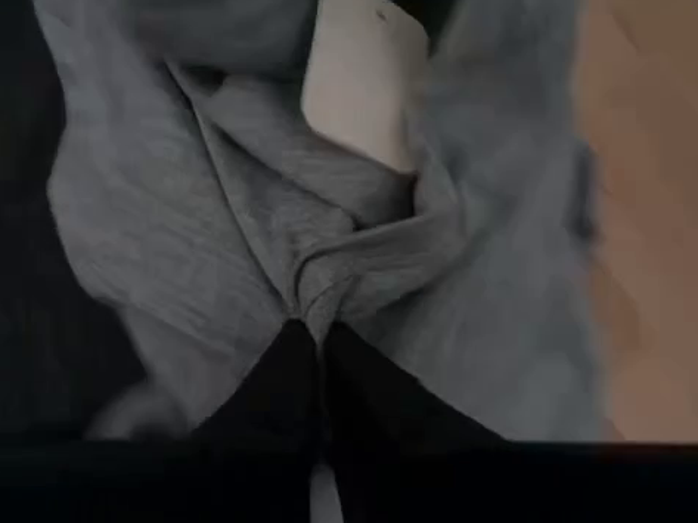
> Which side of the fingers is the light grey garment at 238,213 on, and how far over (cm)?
Best guess: 2.6 centimetres to the left.
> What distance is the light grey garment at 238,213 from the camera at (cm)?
The camera is 15.5 centimetres from the light grey garment at 238,213.
